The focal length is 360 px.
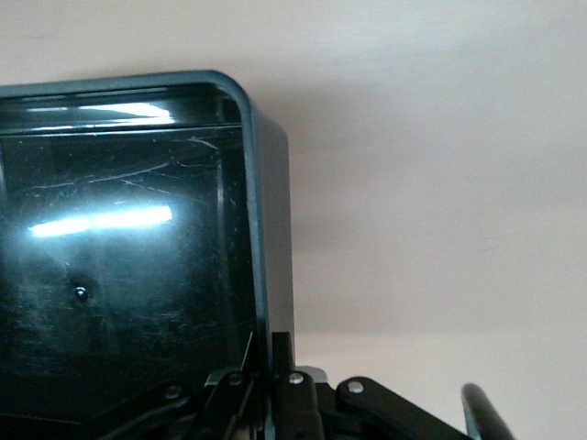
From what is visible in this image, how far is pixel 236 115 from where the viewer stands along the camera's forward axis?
183mm

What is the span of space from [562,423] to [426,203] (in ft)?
0.975

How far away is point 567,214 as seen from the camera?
0.972 ft

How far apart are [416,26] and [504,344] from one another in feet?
0.997

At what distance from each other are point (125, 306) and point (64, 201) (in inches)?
3.20

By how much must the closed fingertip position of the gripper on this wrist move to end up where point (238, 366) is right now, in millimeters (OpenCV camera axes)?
(-29, 39, 78)

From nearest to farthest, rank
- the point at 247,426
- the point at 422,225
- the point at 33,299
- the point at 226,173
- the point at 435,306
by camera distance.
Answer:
1. the point at 247,426
2. the point at 226,173
3. the point at 33,299
4. the point at 422,225
5. the point at 435,306

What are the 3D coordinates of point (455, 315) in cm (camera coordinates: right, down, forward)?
(15.5, 9.2, 34.2)

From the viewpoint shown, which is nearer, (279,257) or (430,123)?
(279,257)

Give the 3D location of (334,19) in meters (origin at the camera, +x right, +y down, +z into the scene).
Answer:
(0.029, -0.150, 0.262)

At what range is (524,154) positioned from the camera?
28.3cm

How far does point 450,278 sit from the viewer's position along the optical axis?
328mm

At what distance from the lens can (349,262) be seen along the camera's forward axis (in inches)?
13.08

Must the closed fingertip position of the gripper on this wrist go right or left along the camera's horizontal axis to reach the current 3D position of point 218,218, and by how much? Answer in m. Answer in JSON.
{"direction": "left", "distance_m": 0.037}

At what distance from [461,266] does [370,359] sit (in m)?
0.136

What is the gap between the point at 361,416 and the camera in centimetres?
10.0

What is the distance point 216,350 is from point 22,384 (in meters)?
0.154

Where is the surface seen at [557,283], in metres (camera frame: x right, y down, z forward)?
(0.238, 0.057, 0.320)

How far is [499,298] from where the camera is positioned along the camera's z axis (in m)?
0.331

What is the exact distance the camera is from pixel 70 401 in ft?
0.866

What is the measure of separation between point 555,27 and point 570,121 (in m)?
0.070

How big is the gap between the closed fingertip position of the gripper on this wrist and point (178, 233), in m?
0.105

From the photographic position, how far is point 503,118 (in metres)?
0.275

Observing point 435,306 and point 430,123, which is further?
point 435,306

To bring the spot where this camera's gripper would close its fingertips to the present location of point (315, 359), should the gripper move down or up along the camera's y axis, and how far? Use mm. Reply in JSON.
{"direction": "down", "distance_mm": 88}

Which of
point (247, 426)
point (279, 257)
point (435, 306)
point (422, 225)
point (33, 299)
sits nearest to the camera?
point (247, 426)
